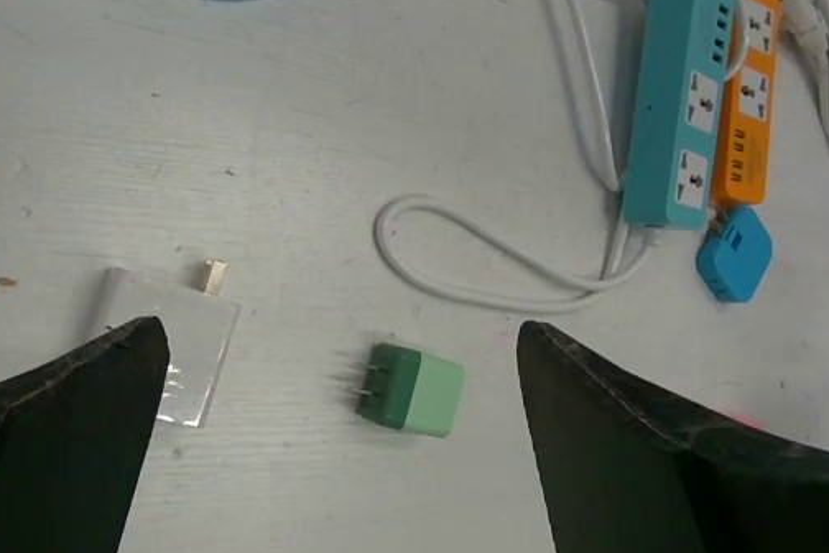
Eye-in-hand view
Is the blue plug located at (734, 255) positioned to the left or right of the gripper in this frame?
Should be right.

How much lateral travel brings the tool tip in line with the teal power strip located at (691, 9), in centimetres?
Should be 20.5 cm right.

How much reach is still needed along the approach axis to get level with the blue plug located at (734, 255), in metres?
0.225 m more.

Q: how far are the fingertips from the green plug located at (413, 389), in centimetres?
Approximately 18.5 cm.

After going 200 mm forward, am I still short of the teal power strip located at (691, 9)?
Yes

